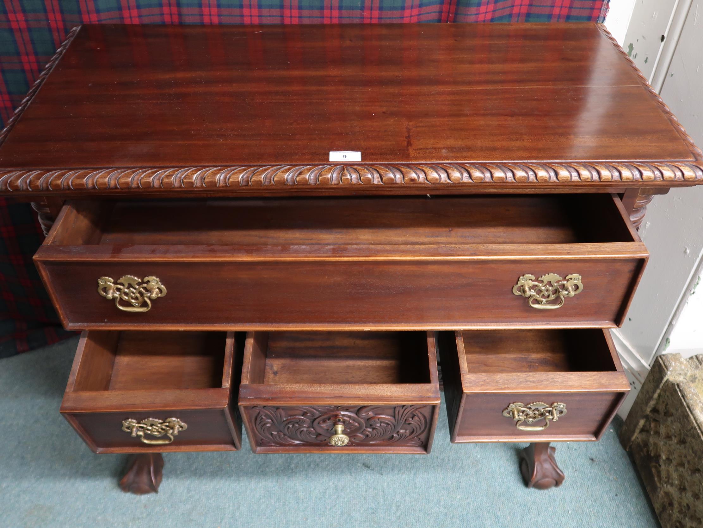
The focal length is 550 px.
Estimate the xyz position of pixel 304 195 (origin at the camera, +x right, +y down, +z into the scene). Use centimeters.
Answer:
(-6, -9, 74)

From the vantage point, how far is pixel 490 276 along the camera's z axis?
0.75 m

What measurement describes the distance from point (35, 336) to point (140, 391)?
0.72 metres

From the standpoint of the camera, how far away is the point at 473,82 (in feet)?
2.79

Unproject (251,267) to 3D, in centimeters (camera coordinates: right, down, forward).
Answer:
(-13, 1, 74)

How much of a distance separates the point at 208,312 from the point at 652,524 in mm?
948

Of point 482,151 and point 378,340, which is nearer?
point 482,151

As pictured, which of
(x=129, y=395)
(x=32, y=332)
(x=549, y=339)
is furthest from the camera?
(x=32, y=332)

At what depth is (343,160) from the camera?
2.33 ft

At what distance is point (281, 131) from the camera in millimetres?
758

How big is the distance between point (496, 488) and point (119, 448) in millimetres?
737

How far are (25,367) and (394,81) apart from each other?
1139 millimetres

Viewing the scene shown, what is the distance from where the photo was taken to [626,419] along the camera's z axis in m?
1.21

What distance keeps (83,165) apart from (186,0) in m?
0.50

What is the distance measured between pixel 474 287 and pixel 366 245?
0.16m

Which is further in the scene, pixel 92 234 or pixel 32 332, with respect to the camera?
pixel 32 332

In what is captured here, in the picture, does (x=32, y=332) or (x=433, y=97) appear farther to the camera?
(x=32, y=332)

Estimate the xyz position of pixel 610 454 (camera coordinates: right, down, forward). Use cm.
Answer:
(55, 41, 120)

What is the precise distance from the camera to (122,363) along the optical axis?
104 centimetres

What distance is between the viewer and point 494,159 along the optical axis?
0.71 meters

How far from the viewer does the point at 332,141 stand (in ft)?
2.43

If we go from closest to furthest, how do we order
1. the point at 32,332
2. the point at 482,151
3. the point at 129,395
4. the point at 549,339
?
the point at 482,151 < the point at 129,395 < the point at 549,339 < the point at 32,332

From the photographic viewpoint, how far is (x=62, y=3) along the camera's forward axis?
1.01m
